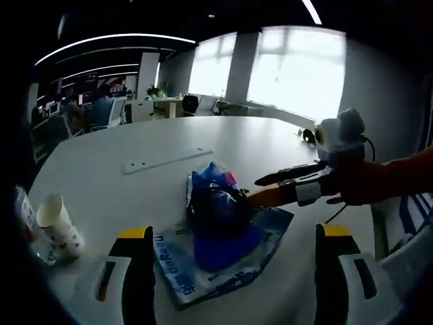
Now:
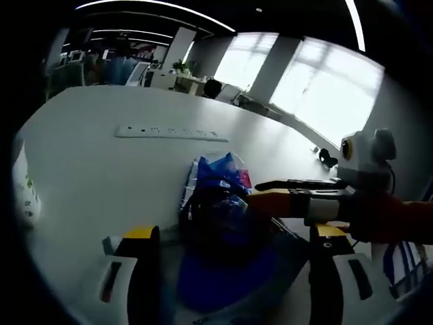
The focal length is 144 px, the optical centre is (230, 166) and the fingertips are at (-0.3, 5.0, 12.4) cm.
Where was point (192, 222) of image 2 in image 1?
[196, 214]
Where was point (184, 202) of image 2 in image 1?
[187, 205]
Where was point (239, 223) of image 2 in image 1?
[229, 208]
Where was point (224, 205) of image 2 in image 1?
[213, 198]
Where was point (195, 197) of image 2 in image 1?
[193, 199]
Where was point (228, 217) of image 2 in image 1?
[219, 206]
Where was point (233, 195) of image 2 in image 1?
[219, 190]
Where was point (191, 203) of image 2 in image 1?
[191, 204]
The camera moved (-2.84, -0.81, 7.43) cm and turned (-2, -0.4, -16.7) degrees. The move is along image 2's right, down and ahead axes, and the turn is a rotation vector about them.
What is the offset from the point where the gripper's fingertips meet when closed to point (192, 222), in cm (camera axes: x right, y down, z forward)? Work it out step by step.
In image 1: (196, 214)
Lens distortion: small
Corrected for the turn = (196, 214) rotated by (2, 0.4, 16.7) degrees = (186, 197)
Disparity in y = 197 − 222 = -25 px
Pixels from centre = 197 − 166 = 31 px
Depth = (focal length × move down − pixels from centre × move ahead) ÷ disparity = (144 × (-0.81) − 31 × 7.43) ÷ (-25) = (-116.64 − 230.33) ÷ (-25) = -346.97 ÷ (-25) = 13.9 cm
Right of the camera ≈ -3.9 cm
Down from the camera ≈ 5.9 cm
From the fingertips = (right, down, depth) − fingertips = (-3.9, 5.9, 13.9) − (-0.3, 5.0, 12.4) = (-3.6, 0.9, 1.5) cm
Between the fingers? maybe
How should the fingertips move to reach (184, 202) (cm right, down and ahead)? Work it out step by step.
In image 1: (187, 205)
Lens distortion: too large to triangulate
Depth by eye ≈ 16.8 cm
Right of the camera ≈ -5.7 cm
Down from the camera ≈ 4.5 cm
From the fingertips = (right, down, depth) − fingertips = (-5.7, 4.5, 16.8) − (-0.3, 5.0, 12.4) = (-5.4, -0.5, 4.4) cm
Between the fingers? no
